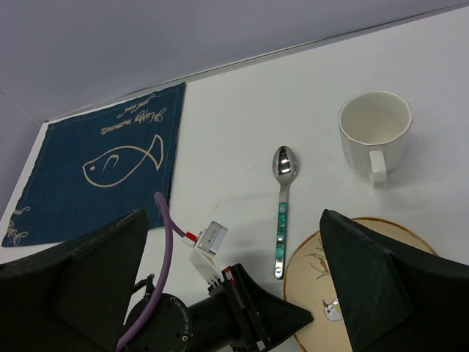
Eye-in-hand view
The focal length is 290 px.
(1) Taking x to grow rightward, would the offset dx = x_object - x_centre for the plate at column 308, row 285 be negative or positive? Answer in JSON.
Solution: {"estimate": "positive"}
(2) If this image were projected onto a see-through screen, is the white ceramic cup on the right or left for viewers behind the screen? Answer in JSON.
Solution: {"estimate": "left"}
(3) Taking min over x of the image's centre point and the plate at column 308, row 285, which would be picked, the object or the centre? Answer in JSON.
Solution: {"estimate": "the centre"}
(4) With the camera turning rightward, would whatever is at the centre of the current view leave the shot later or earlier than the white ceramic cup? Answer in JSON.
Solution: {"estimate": "earlier"}
